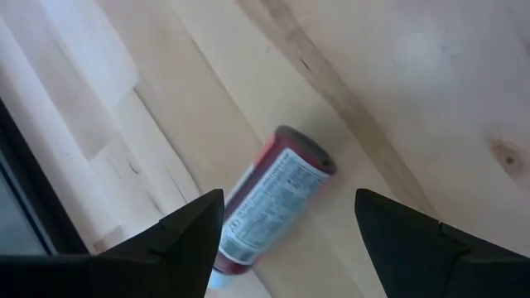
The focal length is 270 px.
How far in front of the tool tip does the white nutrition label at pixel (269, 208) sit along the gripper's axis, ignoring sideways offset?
8 millimeters
